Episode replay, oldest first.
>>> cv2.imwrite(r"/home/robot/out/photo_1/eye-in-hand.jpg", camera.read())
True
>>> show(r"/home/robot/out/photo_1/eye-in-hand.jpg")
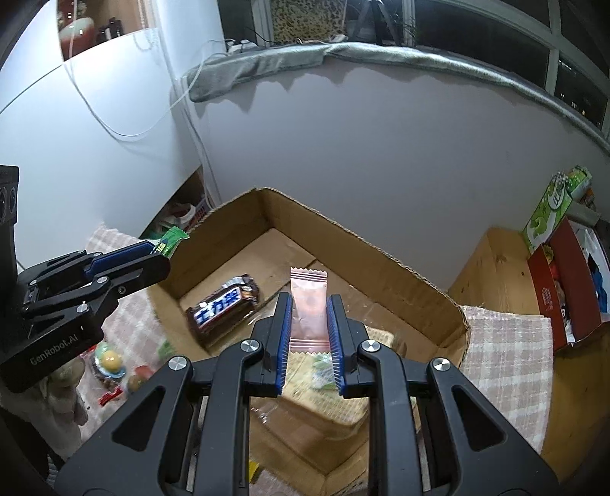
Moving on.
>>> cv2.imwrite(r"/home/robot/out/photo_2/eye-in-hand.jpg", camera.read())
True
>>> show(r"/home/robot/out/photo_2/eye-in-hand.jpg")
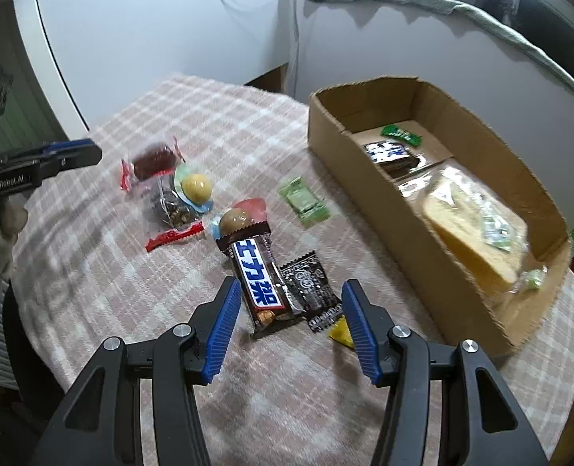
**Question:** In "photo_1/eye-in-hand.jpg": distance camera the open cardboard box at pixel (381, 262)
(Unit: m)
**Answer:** Approx. 0.189 meters.

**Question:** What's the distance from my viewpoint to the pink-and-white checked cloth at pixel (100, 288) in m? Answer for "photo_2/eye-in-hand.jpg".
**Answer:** Approx. 0.166 meters.

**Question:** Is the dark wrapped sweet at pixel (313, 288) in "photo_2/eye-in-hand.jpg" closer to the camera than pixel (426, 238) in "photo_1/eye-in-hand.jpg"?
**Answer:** Yes.

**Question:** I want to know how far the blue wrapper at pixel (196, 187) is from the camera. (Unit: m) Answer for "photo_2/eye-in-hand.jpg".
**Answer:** Approx. 0.193 meters.

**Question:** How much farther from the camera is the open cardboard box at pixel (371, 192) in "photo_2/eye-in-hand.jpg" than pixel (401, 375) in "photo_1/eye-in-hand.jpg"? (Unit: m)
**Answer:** 0.105 meters.

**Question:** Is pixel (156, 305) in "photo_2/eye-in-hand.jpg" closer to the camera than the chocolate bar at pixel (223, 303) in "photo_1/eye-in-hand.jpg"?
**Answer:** Yes.

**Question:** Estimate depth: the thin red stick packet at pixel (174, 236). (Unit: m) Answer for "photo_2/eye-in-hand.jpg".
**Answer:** Approx. 0.187 meters.

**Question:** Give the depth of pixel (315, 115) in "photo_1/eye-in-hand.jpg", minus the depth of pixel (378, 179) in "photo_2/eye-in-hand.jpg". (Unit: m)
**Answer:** 0.356 meters.

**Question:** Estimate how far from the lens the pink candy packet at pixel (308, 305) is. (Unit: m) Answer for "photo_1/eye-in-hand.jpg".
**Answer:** Approx. 0.122 meters.

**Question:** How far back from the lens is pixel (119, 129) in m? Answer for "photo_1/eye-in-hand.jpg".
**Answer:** Approx. 0.387 meters.

